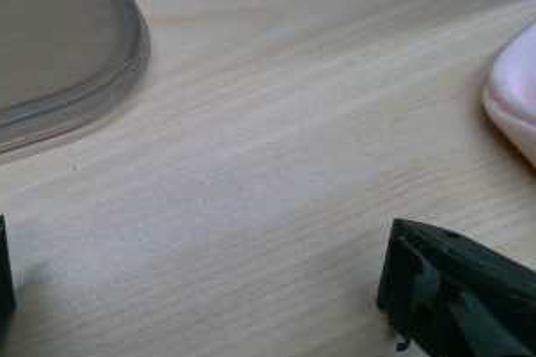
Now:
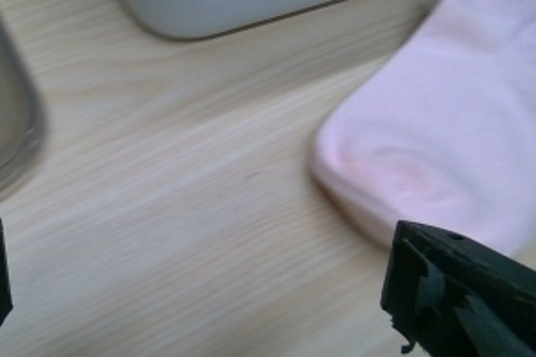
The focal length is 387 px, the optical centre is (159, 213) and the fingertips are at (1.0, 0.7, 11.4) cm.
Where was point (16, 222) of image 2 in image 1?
[113, 156]
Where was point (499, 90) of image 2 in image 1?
out of view
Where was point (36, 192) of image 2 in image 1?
[136, 123]
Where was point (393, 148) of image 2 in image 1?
out of view
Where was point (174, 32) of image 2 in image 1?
out of view
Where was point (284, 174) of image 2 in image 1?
[446, 119]
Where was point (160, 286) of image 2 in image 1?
[290, 240]
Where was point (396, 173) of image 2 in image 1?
out of view
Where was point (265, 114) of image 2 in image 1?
[415, 49]
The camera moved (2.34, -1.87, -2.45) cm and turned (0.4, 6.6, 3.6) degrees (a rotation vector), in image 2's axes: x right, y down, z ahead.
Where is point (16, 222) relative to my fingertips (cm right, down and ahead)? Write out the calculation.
In image 1: (113, 156)
Lens distortion: small
Corrected for the turn = (113, 156) rotated by (-0.4, -6.6, -3.6) degrees = (64, 162)
Disparity in y = 162 − 222 = -60 px
Pixels from centre = 162 − 213 = -51 px
Depth = (focal length × move down − pixels from centre × move ahead) ÷ disparity = (387 × (-1.87) − (-51) × (-2.45)) ÷ (-60) = (-723.69 − 124.95) ÷ (-60) = -848.64 ÷ (-60) = 14.1 cm
Right of the camera = (x − centre x) × depth ÷ focal length = (16 − 159) × 14.1 ÷ 387 = -5.2 cm
Down from the camera = (y − centre y) × depth ÷ focal length = (222 − 213) × 14.1 ÷ 387 = 0.3 cm
From the fingertips = (right, down, depth) − fingertips = (-5.2, 0.3, 14.1) − (1.0, 0.7, 11.4) = (-6.2, -0.4, 2.7) cm
Would the fingertips close on that exact spot? no
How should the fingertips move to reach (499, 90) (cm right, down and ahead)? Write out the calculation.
In image 1: out of view, so can't triangulate
Estimated depth ≈ 18.6 cm
Right of the camera ≈ 16.5 cm
Down from the camera ≈ -6.0 cm
From the fingertips = (right, down, depth) − fingertips = (16.5, -6.0, 18.6) − (1.0, 0.7, 11.4) = (15.5, -6.7, 7.2) cm
Would the fingertips close on that exact spot? no
